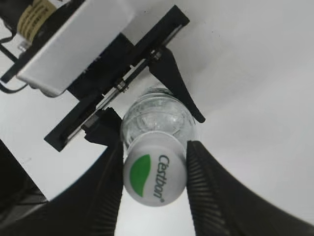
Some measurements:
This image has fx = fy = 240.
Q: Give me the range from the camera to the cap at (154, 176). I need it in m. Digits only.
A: 0.116
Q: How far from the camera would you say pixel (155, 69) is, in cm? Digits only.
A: 21.0
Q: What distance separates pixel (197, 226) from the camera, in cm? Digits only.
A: 9.9
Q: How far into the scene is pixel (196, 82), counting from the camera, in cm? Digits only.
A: 30.2
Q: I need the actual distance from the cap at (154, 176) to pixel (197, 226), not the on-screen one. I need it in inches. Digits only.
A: 1.1
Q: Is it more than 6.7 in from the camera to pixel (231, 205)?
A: no
